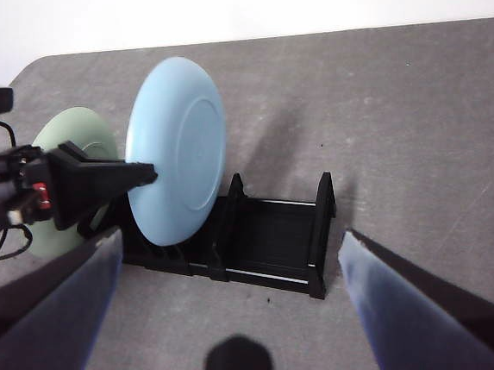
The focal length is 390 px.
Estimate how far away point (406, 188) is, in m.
0.492
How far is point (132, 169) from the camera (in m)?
0.342
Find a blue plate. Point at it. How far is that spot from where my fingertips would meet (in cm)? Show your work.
Where the fingertips would meet: pixel (232, 236), depth: about 13.4 cm
Blue plate: pixel (178, 163), depth: about 37.9 cm
Ahead = object depth - fingertip depth = 37.9 - 13.4 = 24.5 cm
Right of the fingertips: about -5.2 cm
Down from the fingertips: about -2.4 cm
Total distance = sqrt(ahead^2 + right^2 + down^2) = sqrt(24.5^2 + (-5.2)^2 + (-2.4)^2) = 25.2 cm
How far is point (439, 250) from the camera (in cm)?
43.2
